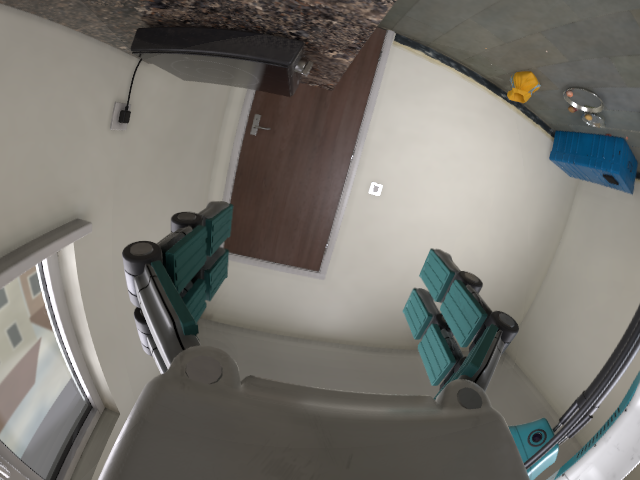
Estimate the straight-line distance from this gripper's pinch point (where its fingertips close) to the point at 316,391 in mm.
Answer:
98

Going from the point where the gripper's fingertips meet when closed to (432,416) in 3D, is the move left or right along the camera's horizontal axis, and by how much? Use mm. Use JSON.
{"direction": "right", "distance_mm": 20}

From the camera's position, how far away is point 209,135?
4.868 ft

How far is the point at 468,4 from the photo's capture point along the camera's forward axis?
2.841ft

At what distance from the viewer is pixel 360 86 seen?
1.658m

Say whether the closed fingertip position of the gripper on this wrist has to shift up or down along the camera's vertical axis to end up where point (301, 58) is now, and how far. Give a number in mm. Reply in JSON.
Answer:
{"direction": "up", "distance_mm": 353}

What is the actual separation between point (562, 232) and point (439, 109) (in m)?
2.271

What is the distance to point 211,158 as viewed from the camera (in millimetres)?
1669

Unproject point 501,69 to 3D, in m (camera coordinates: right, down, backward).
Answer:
(1.371, -1.288, -1.377)

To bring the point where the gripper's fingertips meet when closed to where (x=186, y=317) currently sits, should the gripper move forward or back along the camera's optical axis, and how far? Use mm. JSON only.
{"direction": "back", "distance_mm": 90}

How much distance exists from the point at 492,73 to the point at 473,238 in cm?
146.3

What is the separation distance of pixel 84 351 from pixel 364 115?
2.062 m

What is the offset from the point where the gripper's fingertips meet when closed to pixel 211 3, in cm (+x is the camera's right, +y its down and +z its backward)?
(-16.4, -36.4, -10.9)

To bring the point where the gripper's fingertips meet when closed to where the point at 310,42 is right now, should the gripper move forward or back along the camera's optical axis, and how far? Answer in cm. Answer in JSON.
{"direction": "forward", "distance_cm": 23.2}

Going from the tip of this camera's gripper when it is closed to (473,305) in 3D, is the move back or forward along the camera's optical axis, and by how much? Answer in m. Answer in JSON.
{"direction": "back", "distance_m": 0.051}

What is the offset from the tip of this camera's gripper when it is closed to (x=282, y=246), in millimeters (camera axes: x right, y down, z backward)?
(-290, 35, -1866)

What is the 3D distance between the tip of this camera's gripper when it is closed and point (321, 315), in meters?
2.208

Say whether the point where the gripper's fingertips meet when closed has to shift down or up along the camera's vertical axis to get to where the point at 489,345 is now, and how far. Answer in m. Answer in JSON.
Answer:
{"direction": "down", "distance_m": 0.021}

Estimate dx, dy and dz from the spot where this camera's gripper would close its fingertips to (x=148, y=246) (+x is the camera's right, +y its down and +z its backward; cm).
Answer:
(-6.3, -1.3, 7.0)

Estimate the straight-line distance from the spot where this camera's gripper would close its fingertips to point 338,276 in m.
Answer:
2.019
